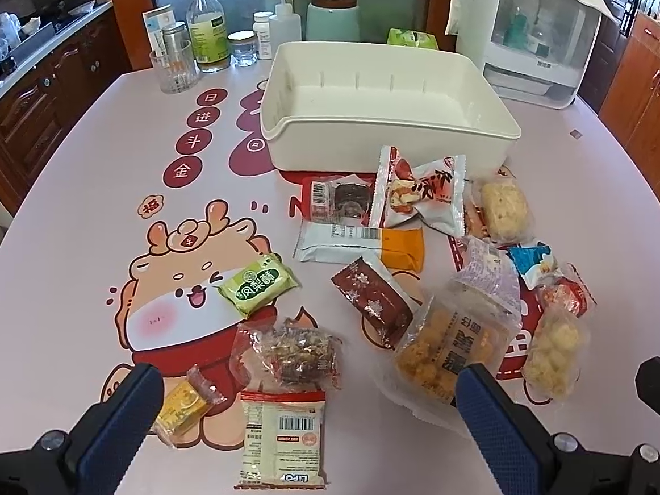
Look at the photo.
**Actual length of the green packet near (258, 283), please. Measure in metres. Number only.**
0.062

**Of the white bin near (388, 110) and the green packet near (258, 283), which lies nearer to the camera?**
green packet

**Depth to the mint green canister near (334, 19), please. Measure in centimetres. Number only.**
51.7

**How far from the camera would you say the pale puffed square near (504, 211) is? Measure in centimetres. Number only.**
34.8

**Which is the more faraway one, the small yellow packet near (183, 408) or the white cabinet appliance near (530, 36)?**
white cabinet appliance

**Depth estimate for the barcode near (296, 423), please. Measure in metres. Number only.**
0.253

